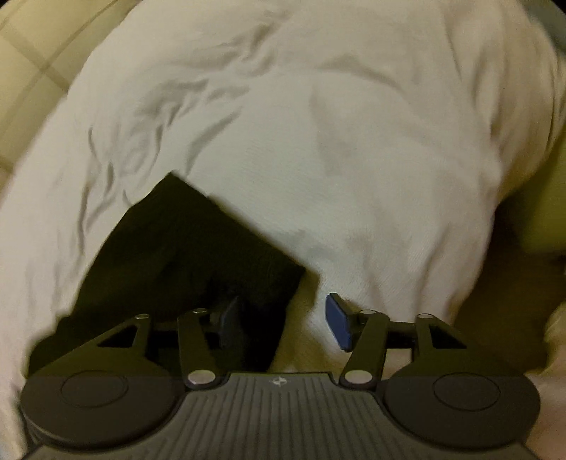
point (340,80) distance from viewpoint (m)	0.243
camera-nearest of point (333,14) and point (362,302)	point (362,302)
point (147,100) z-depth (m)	0.308
